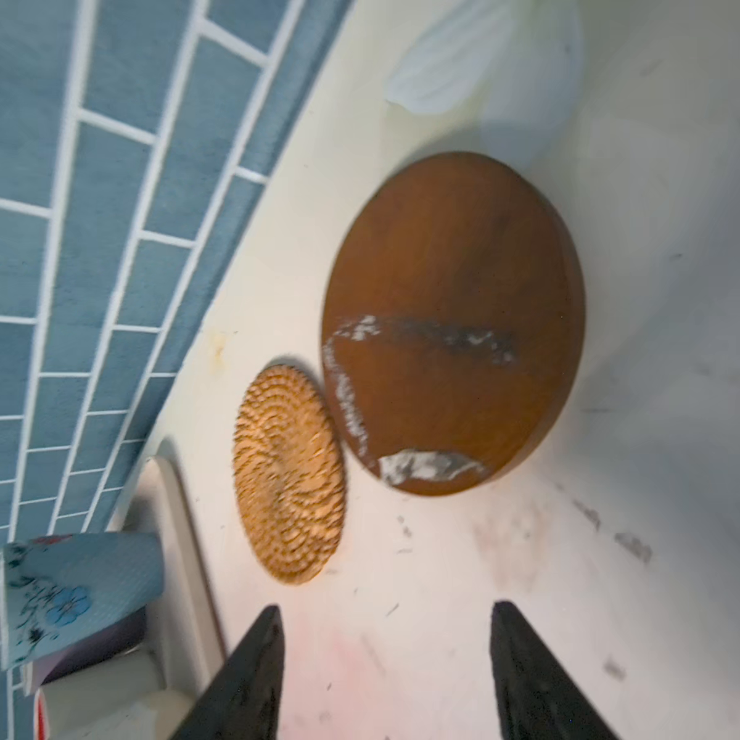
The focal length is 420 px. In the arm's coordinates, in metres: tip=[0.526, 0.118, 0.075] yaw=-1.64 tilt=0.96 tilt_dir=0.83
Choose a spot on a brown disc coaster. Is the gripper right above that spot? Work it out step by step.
Brown disc coaster: pixel (454, 321)
Where the gripper would land: (513, 564)
Error right in the image ≈ -0.010 m
Error up in the image ≈ 0.072 m
Image right, in the arm's axes = (cos(yaw), sin(yaw)) = (cos(-1.64), sin(-1.64)) = (-0.069, -0.998)
Image up, in the arm's axes = (-sin(yaw), cos(yaw)) = (0.998, -0.069)
Move = error right × image right + error up × image up = -0.010 × (-0.069, -0.998) + 0.072 × (0.998, -0.069) = (0.073, 0.005) m
Goal = tip + move = (0.526, 0.118) + (0.073, 0.005) = (0.599, 0.123) m
Distance to move = √(0.073² + 0.005²) = 0.073 m
Lined up (within 0.02 m)? 0.073 ≥ 0.02, so no
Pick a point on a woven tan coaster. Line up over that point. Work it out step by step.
Woven tan coaster: pixel (287, 473)
Where the gripper would land: (513, 564)
Error right in the image ≈ -0.123 m
Error up in the image ≈ 0.017 m
Image right, in the arm's axes = (cos(yaw), sin(yaw)) = (cos(-1.64), sin(-1.64)) = (-0.069, -0.998)
Image up, in the arm's axes = (-sin(yaw), cos(yaw)) = (0.998, -0.069)
Move = error right × image right + error up × image up = -0.123 × (-0.069, -0.998) + 0.017 × (0.998, -0.069) = (0.025, 0.122) m
Goal = tip + move = (0.526, 0.118) + (0.025, 0.122) = (0.551, 0.240) m
Distance to move = √(0.025² + 0.122²) = 0.125 m
Lined up to begin with (within 0.02 m)? 0.125 ≥ 0.02, so no
